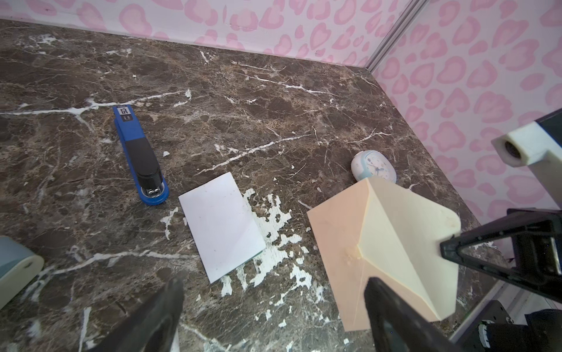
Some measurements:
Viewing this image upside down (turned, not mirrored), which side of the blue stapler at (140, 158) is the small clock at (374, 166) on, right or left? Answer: Left
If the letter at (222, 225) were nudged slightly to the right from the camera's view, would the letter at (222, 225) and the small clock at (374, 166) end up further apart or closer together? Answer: Closer together
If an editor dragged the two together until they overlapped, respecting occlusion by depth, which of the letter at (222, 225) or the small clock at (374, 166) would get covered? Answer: The small clock
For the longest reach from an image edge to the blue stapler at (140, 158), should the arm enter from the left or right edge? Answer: Right
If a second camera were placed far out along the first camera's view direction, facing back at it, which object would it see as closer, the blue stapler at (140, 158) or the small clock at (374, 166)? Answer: The small clock
